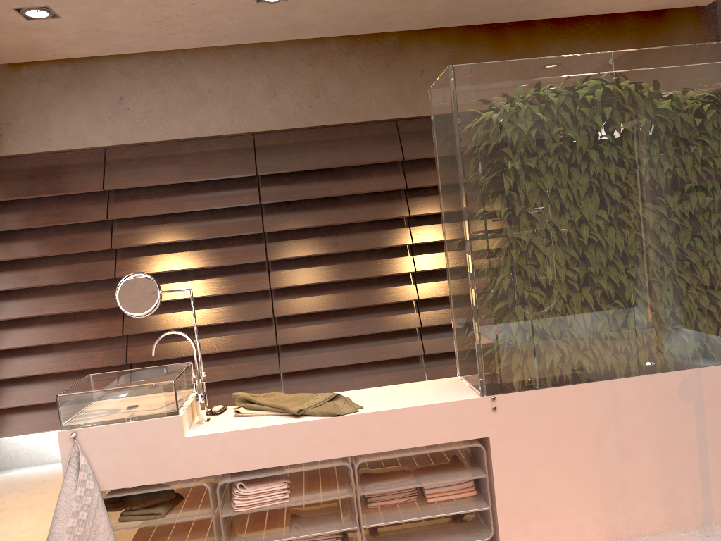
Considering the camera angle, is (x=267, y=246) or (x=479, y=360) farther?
(x=267, y=246)

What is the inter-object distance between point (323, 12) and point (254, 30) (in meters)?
0.45

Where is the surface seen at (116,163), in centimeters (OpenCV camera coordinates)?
(-160, -71, 411)

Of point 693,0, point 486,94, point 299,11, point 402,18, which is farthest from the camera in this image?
point 693,0

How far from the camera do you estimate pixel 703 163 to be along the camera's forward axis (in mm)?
2317

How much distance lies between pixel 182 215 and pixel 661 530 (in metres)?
3.24

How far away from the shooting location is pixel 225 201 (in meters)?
4.10

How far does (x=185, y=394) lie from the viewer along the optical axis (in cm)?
234

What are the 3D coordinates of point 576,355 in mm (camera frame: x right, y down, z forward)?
(798, 314, 2309)

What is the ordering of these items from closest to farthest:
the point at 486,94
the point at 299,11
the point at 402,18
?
1. the point at 486,94
2. the point at 299,11
3. the point at 402,18

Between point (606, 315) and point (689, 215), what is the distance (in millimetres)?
487

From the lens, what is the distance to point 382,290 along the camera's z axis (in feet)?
14.0

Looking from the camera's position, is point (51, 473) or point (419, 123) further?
point (419, 123)

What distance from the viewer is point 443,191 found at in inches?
98.6

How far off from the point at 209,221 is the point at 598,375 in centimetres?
272

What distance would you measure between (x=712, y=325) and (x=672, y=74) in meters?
0.94

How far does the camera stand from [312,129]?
427 cm

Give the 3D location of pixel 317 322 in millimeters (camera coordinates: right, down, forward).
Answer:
(-289, 352, 4242)

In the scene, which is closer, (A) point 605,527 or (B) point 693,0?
(A) point 605,527

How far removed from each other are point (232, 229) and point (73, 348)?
1.30 m

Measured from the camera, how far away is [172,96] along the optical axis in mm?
4099

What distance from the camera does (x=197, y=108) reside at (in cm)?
412

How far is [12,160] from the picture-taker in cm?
410
